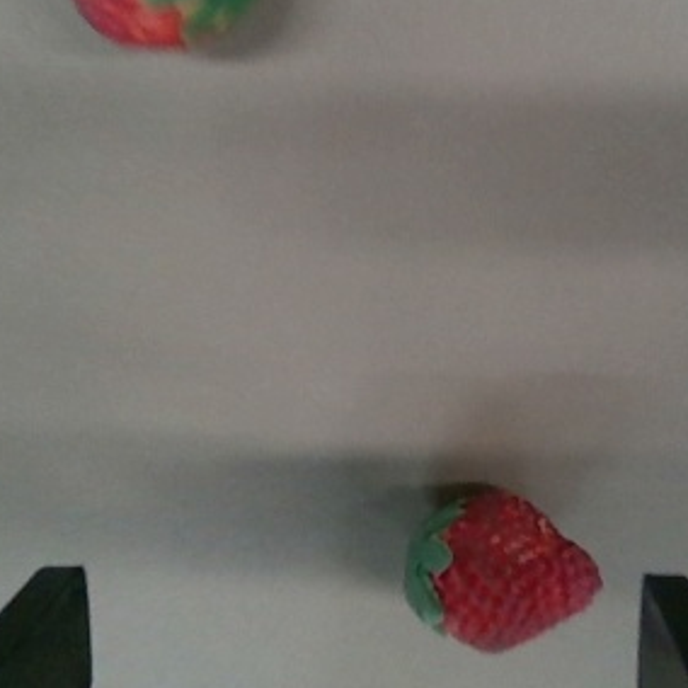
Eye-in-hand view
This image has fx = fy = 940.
depth at the strawberry at <495, 575>: 18.8 cm.
width of the strawberry at <495, 575> in scene: 3.2 cm.
